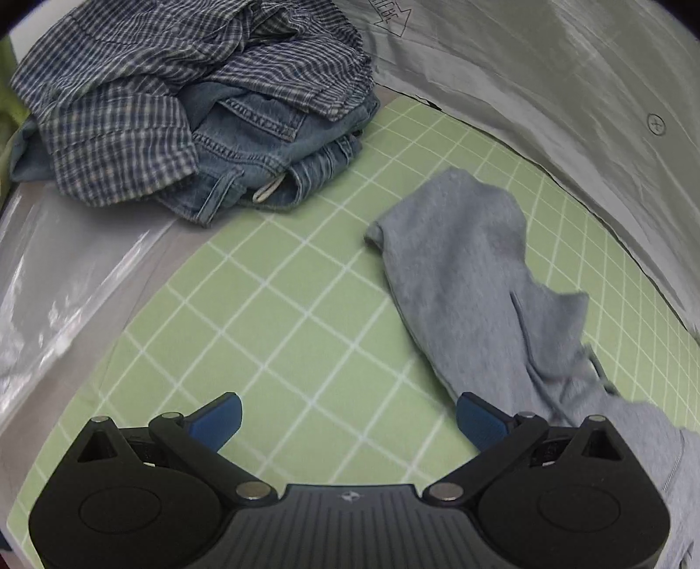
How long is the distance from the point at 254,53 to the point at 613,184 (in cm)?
47.2

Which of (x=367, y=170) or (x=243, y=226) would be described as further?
(x=367, y=170)

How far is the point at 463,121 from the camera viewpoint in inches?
14.28

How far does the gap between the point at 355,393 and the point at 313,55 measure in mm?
319

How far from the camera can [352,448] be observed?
0.638 ft

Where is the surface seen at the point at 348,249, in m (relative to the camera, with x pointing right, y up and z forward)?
(-0.001, 0.054, 0.253)

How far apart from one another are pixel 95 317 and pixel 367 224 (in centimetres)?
23.7

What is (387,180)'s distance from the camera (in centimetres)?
29.2

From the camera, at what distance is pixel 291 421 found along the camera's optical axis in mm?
196

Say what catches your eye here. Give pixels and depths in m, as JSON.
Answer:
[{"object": "plaid shirt", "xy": [131, 88], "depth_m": 0.164}]

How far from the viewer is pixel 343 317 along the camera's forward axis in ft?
0.751

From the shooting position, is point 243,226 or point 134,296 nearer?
point 134,296

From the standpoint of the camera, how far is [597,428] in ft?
0.242

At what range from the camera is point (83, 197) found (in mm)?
189

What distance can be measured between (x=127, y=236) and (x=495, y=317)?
1.013 feet

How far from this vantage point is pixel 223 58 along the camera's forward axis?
22.5 cm

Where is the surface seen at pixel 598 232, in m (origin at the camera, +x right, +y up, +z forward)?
(0.329, 0.112, 0.327)
